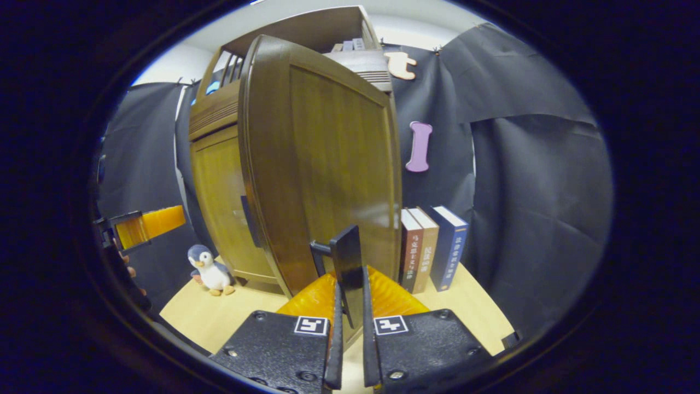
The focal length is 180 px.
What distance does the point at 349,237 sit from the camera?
0.392ft

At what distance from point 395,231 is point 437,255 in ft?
0.81

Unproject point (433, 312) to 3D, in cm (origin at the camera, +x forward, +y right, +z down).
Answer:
(6.1, 4.0, 6.1)

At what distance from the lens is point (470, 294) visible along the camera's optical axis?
0.39m

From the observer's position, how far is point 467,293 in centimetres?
39.5

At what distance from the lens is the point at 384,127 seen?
0.896 feet

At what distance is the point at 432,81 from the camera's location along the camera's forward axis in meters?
0.75

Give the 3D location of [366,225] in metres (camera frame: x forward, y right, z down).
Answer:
(0.239, 0.021, 0.038)

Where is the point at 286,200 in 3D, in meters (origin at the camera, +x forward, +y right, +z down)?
(0.127, -0.050, -0.001)

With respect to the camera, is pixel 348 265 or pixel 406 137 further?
pixel 406 137

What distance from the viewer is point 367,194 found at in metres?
0.24

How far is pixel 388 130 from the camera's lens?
11.08 inches

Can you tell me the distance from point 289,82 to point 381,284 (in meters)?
0.19

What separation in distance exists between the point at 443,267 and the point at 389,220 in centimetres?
29.1

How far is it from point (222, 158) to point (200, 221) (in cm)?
74.3

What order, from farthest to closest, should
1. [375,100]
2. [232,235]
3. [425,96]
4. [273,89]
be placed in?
[425,96]
[232,235]
[375,100]
[273,89]

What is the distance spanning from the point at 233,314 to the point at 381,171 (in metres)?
0.67

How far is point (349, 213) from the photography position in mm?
202

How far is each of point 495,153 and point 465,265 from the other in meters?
0.87

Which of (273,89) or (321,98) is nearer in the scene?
(273,89)

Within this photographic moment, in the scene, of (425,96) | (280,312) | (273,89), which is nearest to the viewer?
(280,312)

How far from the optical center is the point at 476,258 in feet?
2.73

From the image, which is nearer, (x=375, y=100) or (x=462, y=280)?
(x=375, y=100)
